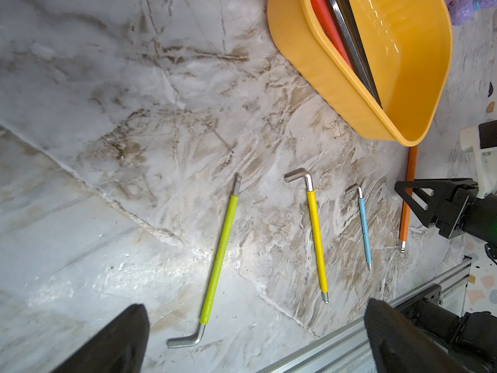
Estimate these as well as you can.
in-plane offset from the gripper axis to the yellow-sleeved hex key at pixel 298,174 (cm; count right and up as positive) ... (5, -2)
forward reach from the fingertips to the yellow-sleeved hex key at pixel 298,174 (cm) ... 18
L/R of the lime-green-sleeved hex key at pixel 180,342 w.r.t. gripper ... left
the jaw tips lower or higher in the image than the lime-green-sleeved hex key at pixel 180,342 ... higher
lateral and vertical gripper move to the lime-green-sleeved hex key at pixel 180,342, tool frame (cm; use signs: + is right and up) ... (-7, -14)
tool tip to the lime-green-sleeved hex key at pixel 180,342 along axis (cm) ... 7
